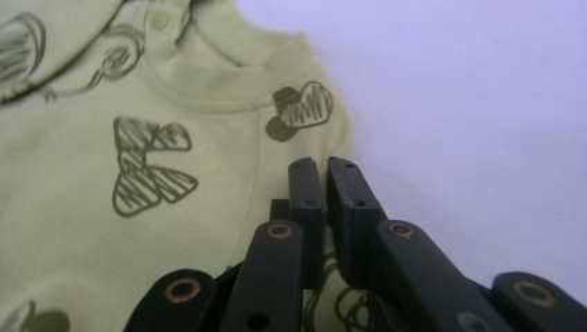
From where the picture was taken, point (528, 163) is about 5.1 in away.
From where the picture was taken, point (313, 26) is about 6.5 in away.
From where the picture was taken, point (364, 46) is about 6.2 in away.
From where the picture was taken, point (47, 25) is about 5.4 in away.
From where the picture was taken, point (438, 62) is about 6.0 in away.
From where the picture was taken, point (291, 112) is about 4.3 in away.
